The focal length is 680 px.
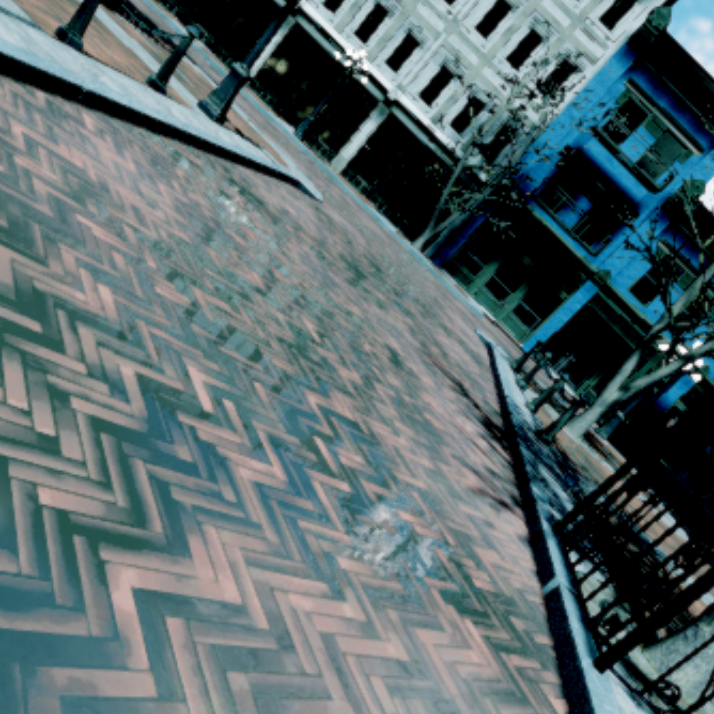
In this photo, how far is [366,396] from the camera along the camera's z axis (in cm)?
537

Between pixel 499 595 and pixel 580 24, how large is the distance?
26.6 m

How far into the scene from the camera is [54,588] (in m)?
1.71

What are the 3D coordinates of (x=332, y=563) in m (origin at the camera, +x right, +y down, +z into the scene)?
(-0.11, 0.89, 2.87)

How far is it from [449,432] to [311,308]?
1765mm

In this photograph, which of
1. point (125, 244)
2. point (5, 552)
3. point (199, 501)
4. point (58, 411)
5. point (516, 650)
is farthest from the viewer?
point (125, 244)

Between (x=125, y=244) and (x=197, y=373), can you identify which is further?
(x=125, y=244)

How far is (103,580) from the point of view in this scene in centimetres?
186

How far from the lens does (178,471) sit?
2580 millimetres

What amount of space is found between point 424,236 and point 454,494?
70.5ft

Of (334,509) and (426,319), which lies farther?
(426,319)

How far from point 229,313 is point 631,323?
24900 millimetres

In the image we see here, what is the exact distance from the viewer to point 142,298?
3666 mm

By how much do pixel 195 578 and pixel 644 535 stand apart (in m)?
9.25

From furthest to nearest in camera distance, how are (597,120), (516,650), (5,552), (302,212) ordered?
(597,120)
(302,212)
(516,650)
(5,552)

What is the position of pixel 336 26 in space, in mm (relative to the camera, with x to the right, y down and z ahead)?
(-780, -12394, 27174)

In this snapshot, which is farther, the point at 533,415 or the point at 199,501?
the point at 533,415

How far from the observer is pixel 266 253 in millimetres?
6836

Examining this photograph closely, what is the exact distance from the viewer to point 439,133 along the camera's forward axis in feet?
88.6

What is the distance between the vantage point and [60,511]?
77.1 inches

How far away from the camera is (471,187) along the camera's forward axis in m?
26.5

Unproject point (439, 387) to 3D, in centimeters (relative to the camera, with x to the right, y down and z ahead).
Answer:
(96, 39, 797)

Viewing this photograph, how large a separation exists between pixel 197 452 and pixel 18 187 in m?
1.90
